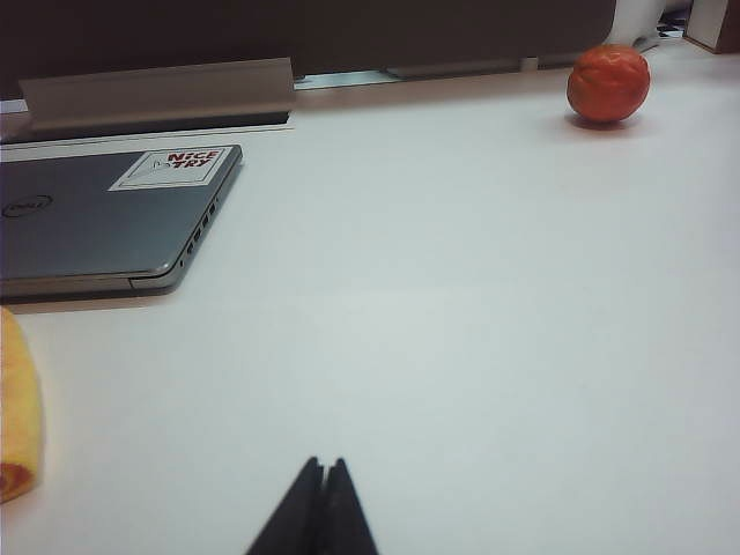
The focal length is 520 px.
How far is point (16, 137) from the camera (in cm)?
68.1
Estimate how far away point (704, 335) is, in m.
0.29
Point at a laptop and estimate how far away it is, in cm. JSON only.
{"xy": [104, 224], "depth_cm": 41.0}
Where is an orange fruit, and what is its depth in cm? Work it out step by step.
Location: (609, 78)
Endpoints: (608, 45), (608, 121)
Apparent size = 121 − 45 = 76 px
True size ≈ 7.1 cm
Depth = focal length × true size / apparent size = 520 × 7.1 / 76 = 48.6 cm
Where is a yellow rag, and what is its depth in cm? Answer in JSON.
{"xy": [19, 386], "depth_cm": 27.9}
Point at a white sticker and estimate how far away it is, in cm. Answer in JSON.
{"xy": [183, 167], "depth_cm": 49.3}
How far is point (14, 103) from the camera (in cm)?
76.7
